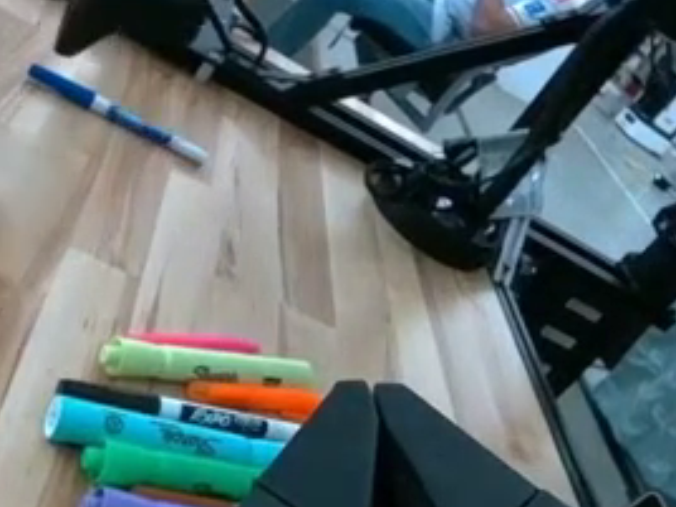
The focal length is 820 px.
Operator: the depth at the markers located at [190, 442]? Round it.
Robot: approx. 36 cm
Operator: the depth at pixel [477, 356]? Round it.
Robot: approx. 63 cm
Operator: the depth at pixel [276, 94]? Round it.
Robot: approx. 78 cm
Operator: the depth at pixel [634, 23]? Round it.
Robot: approx. 70 cm
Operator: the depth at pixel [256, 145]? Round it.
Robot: approx. 70 cm
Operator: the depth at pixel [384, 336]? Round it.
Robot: approx. 57 cm
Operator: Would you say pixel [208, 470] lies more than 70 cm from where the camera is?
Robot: no
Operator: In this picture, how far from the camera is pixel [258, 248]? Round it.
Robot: approx. 56 cm
